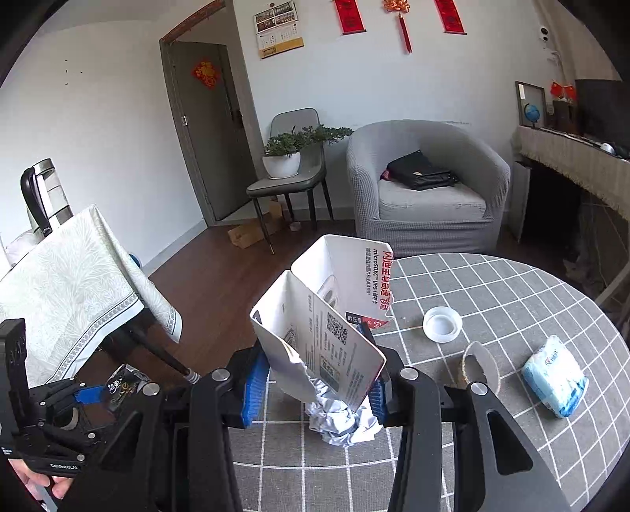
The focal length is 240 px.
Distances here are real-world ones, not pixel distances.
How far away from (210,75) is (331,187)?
188.6 centimetres

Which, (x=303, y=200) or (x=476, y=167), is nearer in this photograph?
(x=476, y=167)

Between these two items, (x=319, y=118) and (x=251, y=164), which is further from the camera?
(x=251, y=164)

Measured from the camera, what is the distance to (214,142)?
6.837 ft

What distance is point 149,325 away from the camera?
1.09m

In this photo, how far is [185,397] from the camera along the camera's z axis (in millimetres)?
65

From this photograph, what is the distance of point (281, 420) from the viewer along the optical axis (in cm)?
16.8

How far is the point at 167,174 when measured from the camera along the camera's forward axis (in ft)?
5.65

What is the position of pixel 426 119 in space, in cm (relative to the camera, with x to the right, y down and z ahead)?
(66.8, -87.1, 113.7)

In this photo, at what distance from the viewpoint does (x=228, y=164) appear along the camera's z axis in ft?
7.63

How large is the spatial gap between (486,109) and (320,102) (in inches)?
41.59

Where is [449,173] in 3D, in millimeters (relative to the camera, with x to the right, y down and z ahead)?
(658, -446, 978)

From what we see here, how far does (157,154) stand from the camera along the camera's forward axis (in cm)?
157.5

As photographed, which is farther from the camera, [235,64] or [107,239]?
[235,64]

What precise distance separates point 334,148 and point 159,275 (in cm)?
158.9

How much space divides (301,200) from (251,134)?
1403mm

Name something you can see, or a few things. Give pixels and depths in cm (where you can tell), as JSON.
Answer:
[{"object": "blue tissue pack", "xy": [555, 382]}, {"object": "grey checked cloth", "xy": [512, 307], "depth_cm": 20.3}, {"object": "draped table", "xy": [71, 284]}, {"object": "torn white card package", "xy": [327, 311], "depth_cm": 8.4}, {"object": "white lid", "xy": [442, 324], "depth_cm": 21.2}, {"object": "cardboard ring", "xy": [482, 363]}]

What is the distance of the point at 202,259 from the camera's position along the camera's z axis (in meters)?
1.66
